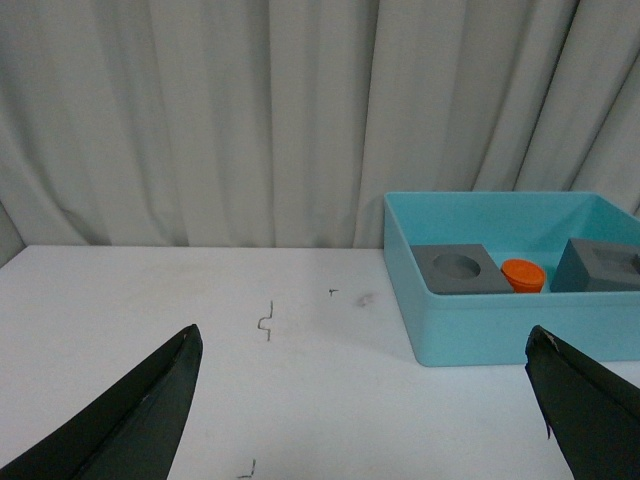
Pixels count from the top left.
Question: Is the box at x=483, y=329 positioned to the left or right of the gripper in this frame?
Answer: Right, that's it.

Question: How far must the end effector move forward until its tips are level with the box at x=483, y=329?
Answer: The box at x=483, y=329: 8.4 inches.

